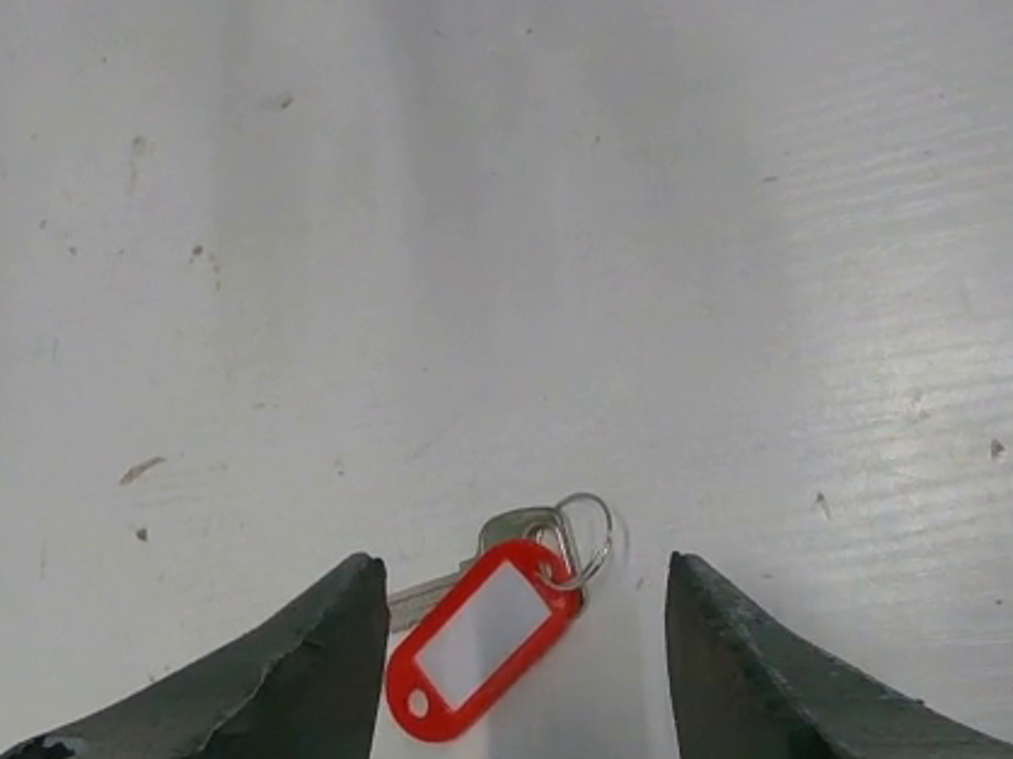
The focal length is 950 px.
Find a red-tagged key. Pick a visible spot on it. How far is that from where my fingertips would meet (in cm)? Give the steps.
Where the fingertips would meet: pixel (528, 576), depth ~ 14.9 cm
Red-tagged key: pixel (504, 615), depth ~ 18.8 cm
Ahead = object depth - fingertip depth = 18.8 - 14.9 = 3.9 cm
Right of the fingertips ~ -0.5 cm
Down from the fingertips ~ 1.2 cm
Total distance = sqrt(ahead**2 + right**2 + down**2) = sqrt(3.9**2 + (-0.5)**2 + 1.2**2) = 4.1 cm
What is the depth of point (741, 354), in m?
0.17
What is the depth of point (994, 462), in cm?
15.4
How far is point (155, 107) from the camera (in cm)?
25.4
